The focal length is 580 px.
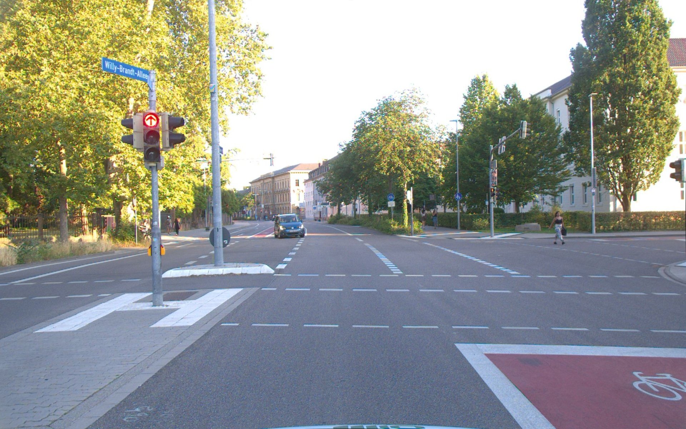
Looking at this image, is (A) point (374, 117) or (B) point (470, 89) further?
(B) point (470, 89)

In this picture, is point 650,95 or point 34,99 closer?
point 34,99

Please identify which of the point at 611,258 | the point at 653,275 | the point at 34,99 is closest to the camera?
the point at 653,275

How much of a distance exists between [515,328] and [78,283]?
1154cm

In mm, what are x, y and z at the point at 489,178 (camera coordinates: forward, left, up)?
(44692, -10902, 2404)

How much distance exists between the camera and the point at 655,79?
38.4m

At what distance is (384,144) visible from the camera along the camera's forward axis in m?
44.6

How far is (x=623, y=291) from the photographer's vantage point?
39.4 ft

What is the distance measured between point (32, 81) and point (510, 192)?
36.7 m

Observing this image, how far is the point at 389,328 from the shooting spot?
7.89 meters

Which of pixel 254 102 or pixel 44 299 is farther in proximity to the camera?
pixel 254 102

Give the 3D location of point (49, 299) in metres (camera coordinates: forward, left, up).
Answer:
(11.89, 6.17, -1.73)

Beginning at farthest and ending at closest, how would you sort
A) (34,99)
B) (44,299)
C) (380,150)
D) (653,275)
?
(380,150) → (34,99) → (653,275) → (44,299)

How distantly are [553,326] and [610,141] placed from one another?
3543 centimetres

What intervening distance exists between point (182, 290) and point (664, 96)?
3711cm

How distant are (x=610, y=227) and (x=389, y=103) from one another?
1750 cm

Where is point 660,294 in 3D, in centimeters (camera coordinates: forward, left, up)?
(1177, -637, -161)

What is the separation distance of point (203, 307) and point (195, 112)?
3771cm

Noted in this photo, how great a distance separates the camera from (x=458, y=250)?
24.7 metres

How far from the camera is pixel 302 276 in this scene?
47.8 ft

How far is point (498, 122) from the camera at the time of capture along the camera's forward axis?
46725 mm

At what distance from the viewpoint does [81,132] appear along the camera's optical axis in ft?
103

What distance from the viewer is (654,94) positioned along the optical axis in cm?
3857
